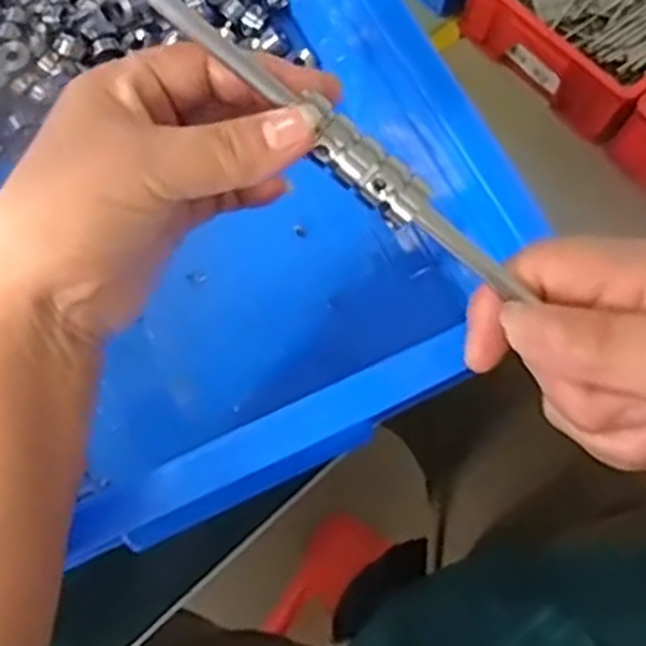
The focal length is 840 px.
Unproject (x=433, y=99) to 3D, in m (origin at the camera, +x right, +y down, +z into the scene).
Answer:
(0.048, -0.099, 0.365)

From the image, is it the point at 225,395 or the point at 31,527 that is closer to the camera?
the point at 31,527

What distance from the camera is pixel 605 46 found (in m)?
1.253

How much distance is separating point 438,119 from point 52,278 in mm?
191

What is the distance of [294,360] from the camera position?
1.437 feet

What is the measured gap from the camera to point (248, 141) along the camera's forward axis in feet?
0.863

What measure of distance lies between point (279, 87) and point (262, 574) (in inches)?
36.78

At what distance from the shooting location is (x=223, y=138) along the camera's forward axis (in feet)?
0.852

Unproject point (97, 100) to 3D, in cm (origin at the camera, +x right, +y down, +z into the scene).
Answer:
(-7.5, -7.3, 26.5)

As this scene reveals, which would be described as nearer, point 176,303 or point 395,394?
point 395,394

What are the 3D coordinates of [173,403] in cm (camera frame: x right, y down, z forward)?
(-7.6, 3.9, 42.4)

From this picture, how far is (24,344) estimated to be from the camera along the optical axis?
253 millimetres

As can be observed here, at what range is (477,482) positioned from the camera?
2.160 ft

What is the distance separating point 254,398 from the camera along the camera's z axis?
43.1cm

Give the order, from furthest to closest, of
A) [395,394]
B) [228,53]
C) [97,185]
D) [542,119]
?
1. [542,119]
2. [395,394]
3. [228,53]
4. [97,185]

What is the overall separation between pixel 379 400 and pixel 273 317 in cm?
12.2

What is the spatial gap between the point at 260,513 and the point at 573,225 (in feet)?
3.931

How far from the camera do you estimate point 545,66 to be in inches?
50.90

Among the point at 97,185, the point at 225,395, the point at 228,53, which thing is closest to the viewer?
the point at 97,185

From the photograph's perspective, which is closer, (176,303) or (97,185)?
(97,185)

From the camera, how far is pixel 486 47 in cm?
136.4

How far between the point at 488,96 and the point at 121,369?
1.154m

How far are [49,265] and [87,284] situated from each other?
0.015 m
